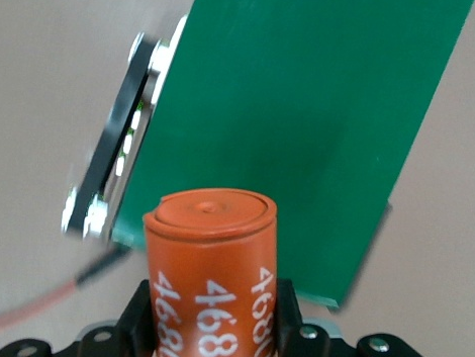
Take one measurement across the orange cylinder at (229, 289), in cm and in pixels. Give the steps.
Real span ~ 4.1 cm
Edge pixels: (150, 289), (276, 289)
Span in the image = 276 - 150 = 126 px
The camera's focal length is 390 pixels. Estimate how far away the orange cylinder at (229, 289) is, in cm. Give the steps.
Distance from the camera = focal length * real span / span in the image = 390 * 4.1 / 126 = 12.7 cm
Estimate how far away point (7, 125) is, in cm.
27.6
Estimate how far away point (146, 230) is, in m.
0.12
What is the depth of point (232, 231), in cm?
11.4
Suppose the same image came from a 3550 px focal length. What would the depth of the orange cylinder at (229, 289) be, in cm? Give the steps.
Distance from the camera = focal length * real span / span in the image = 3550 * 4.1 / 126 = 115.5 cm
